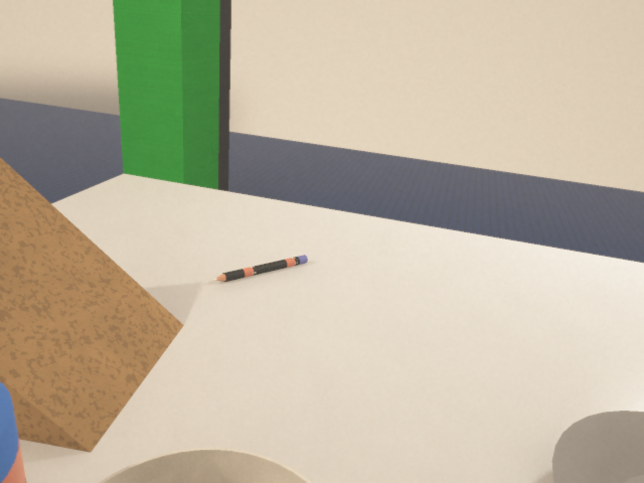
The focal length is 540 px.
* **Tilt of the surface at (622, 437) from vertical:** 60 degrees
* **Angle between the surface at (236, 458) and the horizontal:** 90 degrees
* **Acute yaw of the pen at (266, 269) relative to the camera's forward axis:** 52 degrees
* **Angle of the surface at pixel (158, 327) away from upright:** 49 degrees
